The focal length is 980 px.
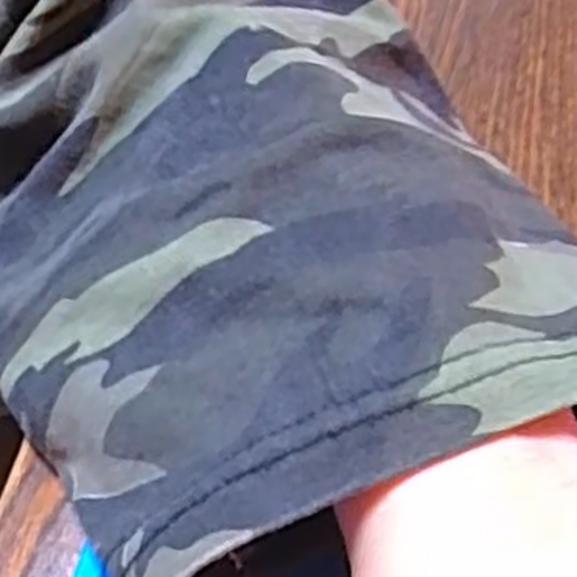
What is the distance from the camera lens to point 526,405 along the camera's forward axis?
15.7cm

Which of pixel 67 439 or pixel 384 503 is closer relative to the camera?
pixel 384 503

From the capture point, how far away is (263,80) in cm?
20.2

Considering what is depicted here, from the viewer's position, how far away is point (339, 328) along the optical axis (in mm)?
169

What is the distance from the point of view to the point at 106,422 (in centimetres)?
18.1

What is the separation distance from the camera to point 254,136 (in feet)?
0.641

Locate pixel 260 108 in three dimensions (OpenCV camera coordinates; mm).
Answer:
(-5, -35, 199)

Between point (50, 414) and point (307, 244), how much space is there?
60 mm

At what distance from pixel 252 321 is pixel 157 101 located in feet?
0.196

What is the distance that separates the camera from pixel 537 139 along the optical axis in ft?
0.891

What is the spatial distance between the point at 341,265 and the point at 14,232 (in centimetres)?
9.0

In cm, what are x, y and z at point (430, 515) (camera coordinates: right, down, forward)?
(2.2, 3.6, 15.1)

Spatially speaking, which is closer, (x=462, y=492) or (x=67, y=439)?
(x=462, y=492)

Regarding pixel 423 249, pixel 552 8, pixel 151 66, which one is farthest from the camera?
pixel 552 8

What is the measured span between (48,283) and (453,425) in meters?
0.092

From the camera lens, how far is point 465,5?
31.6 cm

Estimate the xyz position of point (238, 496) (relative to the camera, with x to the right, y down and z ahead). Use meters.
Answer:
(-0.008, 0.033, 0.155)

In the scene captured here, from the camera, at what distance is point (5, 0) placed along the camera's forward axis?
242 millimetres

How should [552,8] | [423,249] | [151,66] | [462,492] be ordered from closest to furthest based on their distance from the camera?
1. [462,492]
2. [423,249]
3. [151,66]
4. [552,8]

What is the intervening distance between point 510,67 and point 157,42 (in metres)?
0.121

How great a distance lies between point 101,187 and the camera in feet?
0.713

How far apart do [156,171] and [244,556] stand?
0.078m

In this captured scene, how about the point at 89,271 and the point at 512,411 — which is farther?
the point at 89,271
